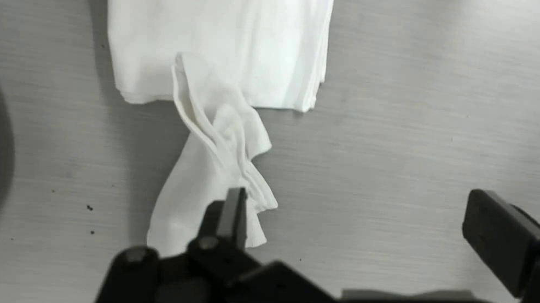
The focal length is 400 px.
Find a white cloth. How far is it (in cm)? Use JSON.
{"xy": [238, 11], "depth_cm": 35.2}
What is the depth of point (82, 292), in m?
0.445
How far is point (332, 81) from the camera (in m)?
0.397
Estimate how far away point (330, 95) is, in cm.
40.1
